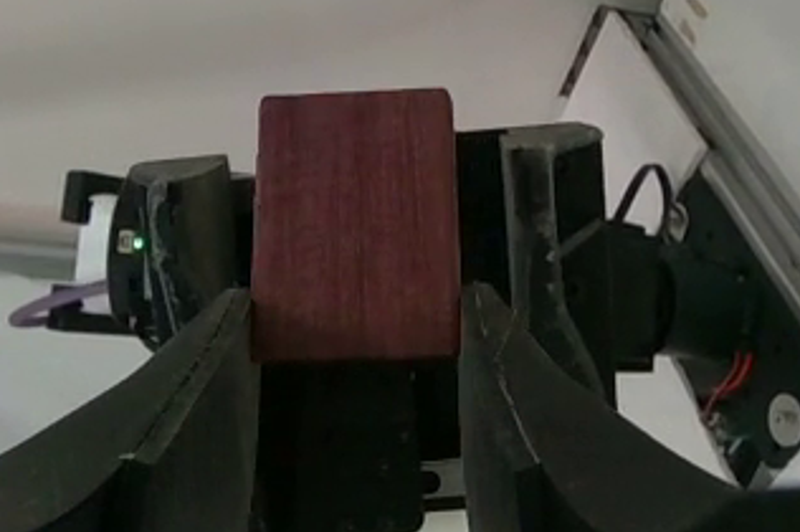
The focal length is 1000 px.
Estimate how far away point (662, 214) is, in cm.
72.1
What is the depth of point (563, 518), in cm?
6.6
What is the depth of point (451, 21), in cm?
82.6
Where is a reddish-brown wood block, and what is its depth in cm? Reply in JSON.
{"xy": [355, 254], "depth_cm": 14.3}
